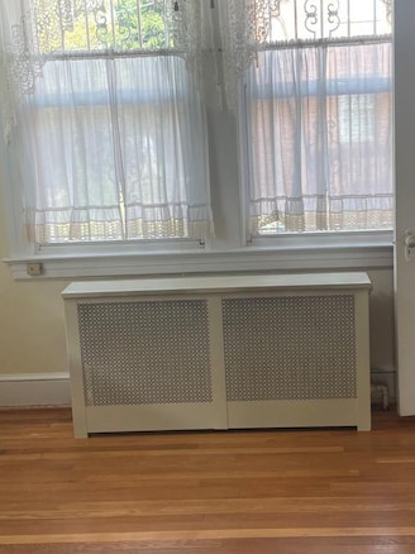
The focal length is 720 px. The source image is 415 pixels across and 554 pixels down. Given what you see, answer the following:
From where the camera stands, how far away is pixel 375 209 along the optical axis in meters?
3.73

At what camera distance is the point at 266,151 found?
12.2ft

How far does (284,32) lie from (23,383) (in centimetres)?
239

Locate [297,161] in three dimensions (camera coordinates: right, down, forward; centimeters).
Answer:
(47, -60, 368)

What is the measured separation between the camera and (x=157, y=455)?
3510 millimetres

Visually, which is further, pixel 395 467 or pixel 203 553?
pixel 395 467

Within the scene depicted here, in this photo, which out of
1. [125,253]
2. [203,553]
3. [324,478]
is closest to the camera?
[203,553]

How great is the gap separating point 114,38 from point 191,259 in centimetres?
120

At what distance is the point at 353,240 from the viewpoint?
3.78 m

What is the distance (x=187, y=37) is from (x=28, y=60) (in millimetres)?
830

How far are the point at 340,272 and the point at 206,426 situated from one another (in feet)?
3.46

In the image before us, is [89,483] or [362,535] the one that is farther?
[89,483]

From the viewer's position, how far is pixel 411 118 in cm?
331

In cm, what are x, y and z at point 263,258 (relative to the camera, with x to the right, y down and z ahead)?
(30, -10, 384)

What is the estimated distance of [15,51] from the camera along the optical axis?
12.1 ft

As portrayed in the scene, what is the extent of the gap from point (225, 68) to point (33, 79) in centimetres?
99

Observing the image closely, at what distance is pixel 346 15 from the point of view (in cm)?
349

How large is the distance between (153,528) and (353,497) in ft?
2.69

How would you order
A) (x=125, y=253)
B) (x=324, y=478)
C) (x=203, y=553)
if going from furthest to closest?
(x=125, y=253)
(x=324, y=478)
(x=203, y=553)

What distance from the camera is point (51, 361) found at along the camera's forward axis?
4.13 metres

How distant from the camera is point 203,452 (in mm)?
3499

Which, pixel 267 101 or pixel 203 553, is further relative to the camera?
pixel 267 101

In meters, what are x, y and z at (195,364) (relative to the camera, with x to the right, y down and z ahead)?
(-0.06, 0.44, 3.65)
